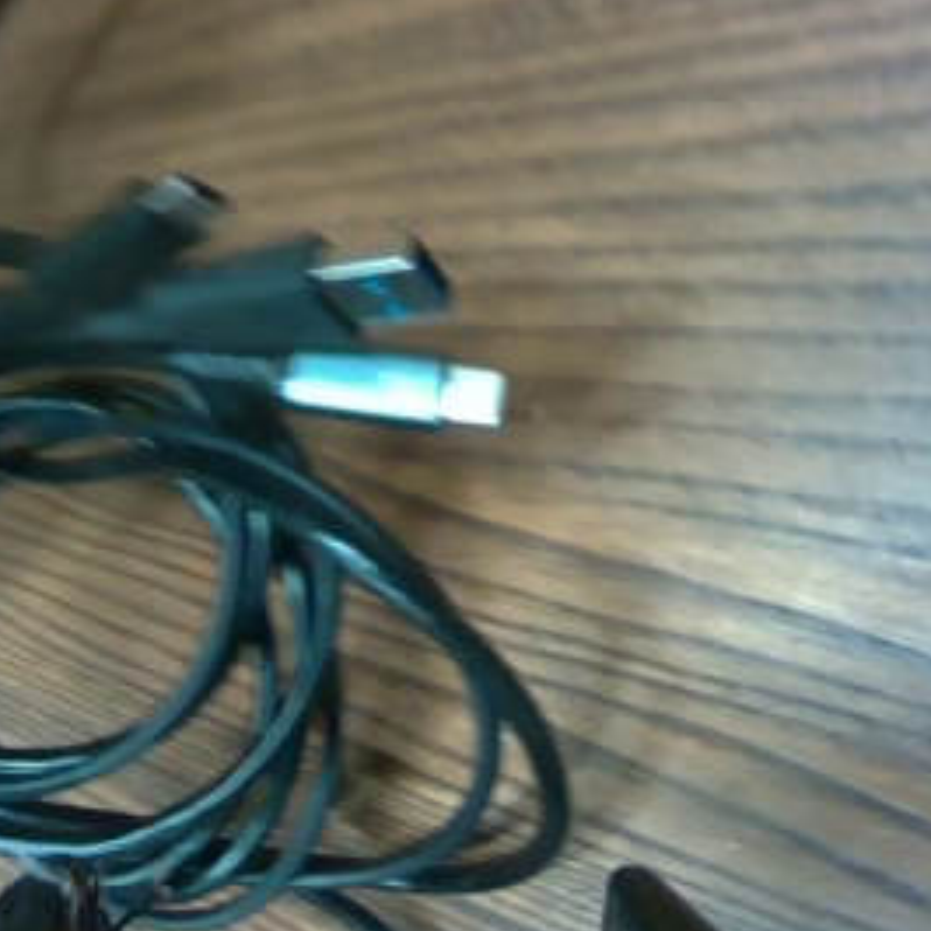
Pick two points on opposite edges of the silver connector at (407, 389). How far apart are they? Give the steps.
True size ≈ 2.8 cm
Edge pixels: (282, 375), (501, 401)
Apparent size = √((501 − 282)² + (401 − 375)²) = 221 px
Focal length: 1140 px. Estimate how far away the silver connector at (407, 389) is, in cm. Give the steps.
Depth = focal length × true size / apparent size = 1140 × 2.8 / 221 = 14.4 cm
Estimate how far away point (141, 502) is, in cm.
24.8
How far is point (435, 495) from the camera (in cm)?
20.6
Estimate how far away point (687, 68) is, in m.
0.184
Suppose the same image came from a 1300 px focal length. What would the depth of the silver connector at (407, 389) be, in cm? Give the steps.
Depth = focal length × true size / apparent size = 1300 × 2.8 / 221 = 16.5 cm
